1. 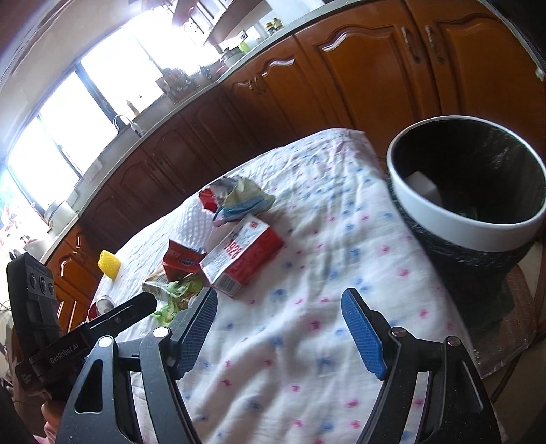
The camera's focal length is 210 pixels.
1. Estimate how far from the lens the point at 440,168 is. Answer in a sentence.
Along the camera's viewing axis, the point at 440,168 is 21.8 cm out.
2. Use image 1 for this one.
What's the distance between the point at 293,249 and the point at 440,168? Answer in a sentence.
distance from the point at 293,249 to the point at 440,168 is roughly 23.7 cm
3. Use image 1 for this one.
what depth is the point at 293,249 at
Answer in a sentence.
Along the camera's viewing axis, the point at 293,249 is 20.5 cm out.
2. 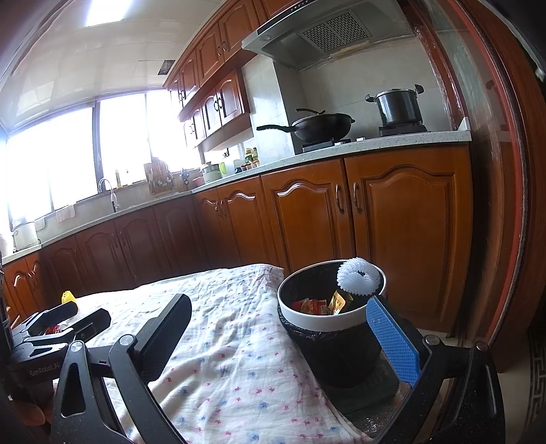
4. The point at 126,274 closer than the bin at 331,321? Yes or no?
No
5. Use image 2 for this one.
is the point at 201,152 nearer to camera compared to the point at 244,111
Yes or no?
No
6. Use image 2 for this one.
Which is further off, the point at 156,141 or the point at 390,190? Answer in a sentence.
Seen from the camera, of the point at 156,141 and the point at 390,190 the further one is the point at 156,141.
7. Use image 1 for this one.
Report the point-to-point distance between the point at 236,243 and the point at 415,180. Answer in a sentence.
distance from the point at 236,243 to the point at 415,180 is roughly 21.1 cm
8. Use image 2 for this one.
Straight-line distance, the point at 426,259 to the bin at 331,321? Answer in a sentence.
The vector from the point at 426,259 to the bin at 331,321 has a length of 51.9 cm.
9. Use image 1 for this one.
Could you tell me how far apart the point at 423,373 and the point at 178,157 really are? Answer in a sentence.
The Euclidean distance from the point at 423,373 to the point at 178,157 measures 153.0 cm.
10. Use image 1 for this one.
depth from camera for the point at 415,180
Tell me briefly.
The camera depth at the point at 415,180 is 19.2 cm.
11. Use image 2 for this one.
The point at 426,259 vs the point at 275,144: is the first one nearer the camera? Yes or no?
Yes
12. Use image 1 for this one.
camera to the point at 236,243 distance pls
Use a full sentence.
The distance between the camera and the point at 236,243 comes out to 22.0 cm.
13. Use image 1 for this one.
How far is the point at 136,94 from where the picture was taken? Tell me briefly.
The point at 136,94 is at a depth of 125.8 cm.
